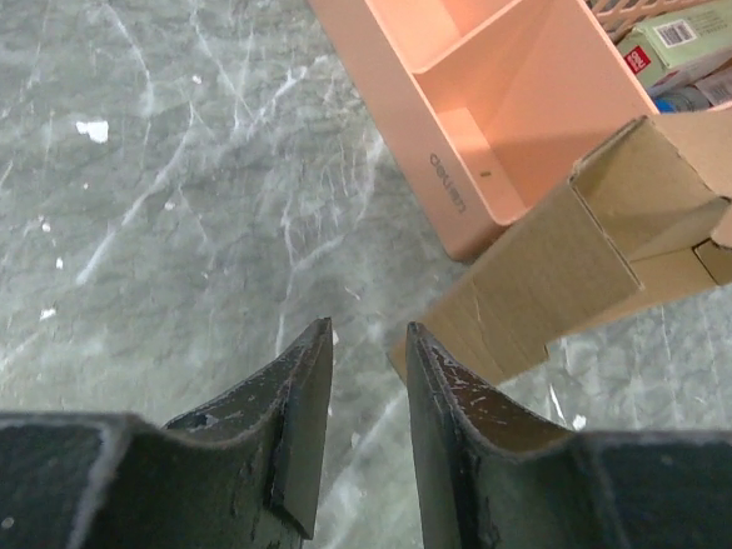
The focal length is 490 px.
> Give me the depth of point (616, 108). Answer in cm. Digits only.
20.8
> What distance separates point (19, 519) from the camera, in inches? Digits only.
1.4
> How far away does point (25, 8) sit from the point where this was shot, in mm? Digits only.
220
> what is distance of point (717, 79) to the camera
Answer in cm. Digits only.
35.0
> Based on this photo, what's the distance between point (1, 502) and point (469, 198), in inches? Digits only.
8.0
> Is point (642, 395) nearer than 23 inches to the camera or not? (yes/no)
Yes.
